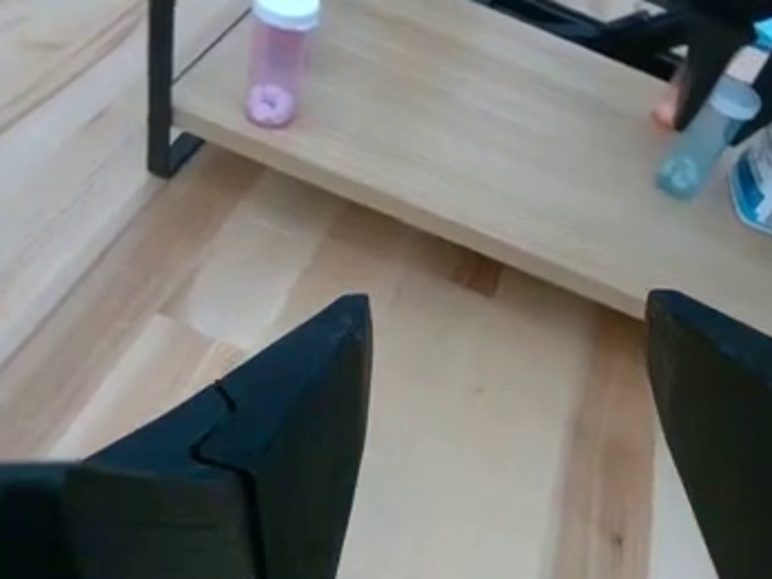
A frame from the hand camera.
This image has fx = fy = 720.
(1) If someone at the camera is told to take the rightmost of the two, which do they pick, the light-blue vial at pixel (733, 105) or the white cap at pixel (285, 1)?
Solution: the light-blue vial
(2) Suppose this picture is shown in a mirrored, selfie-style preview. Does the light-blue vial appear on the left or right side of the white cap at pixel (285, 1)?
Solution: left
